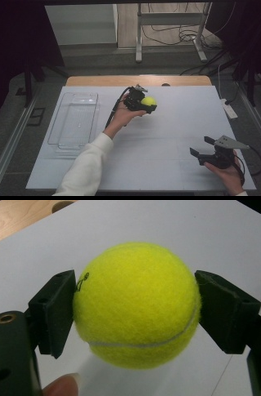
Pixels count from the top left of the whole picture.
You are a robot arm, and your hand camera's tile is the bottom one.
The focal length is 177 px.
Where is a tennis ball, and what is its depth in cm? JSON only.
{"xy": [137, 305], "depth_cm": 8.1}
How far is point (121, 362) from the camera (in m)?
0.09
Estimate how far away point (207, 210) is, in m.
0.31
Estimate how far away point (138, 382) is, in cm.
16.6
